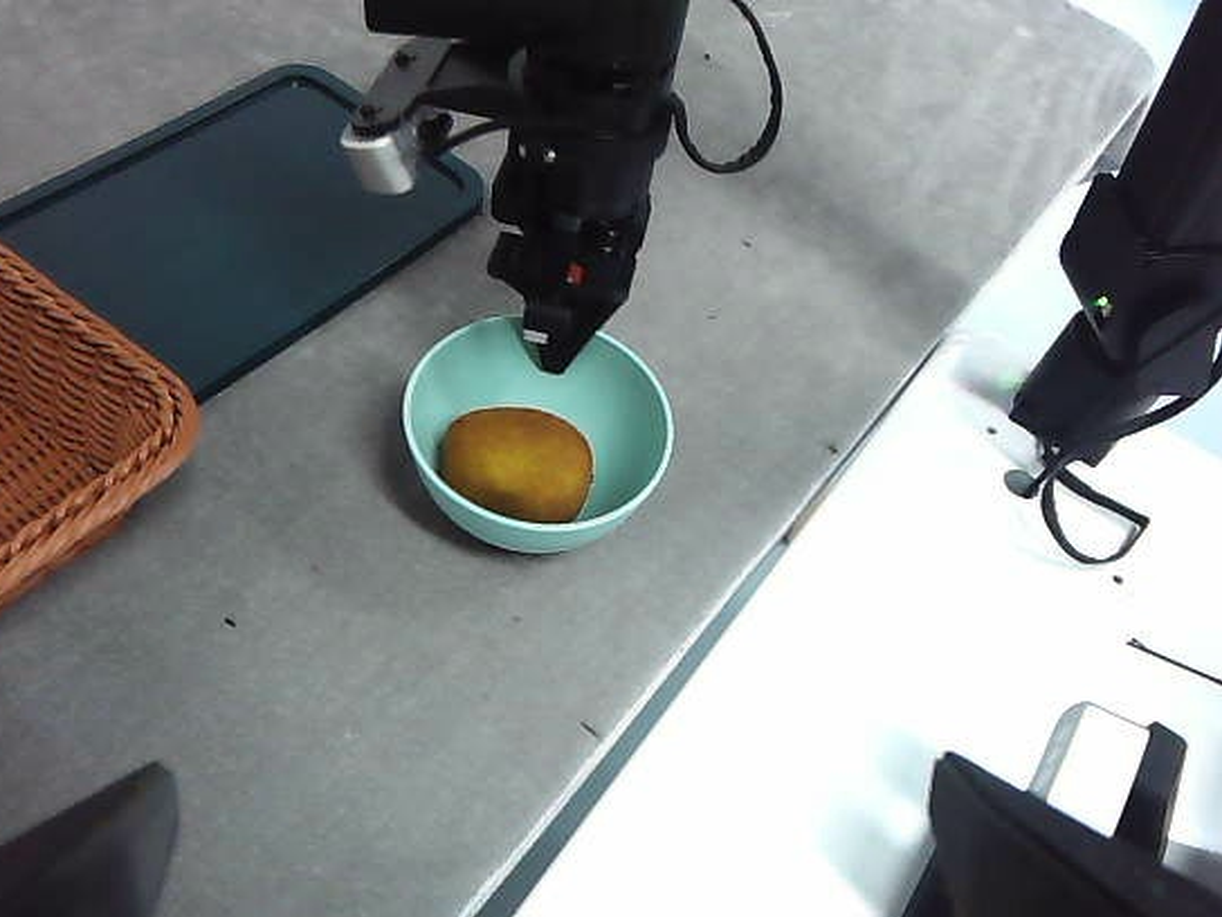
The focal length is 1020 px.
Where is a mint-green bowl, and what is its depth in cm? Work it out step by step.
Pixel: (609, 394)
Opposite edges: (403, 415), (669, 461)
Size in pixels = √((669 − 403)² + (461 − 415)²) = 270 px
Physical size ≈ 12.1 cm
Depth = focal length × physical size ÷ size in pixels = 1020 × 12.1 ÷ 270 = 45.7 cm
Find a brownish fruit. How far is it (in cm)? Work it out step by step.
Pixel: (520, 461)
Opposite edges: (442, 445), (591, 478)
Size in pixels = √((591 − 442)² + (478 − 445)²) = 153 px
Physical size ≈ 7.0 cm
Depth = focal length × physical size ÷ size in pixels = 1020 × 7.0 ÷ 153 = 46.7 cm
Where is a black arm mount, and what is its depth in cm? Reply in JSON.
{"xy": [569, 73], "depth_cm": 36.8}
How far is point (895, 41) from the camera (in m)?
0.804
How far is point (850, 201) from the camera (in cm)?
67.8
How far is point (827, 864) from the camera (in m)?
0.417
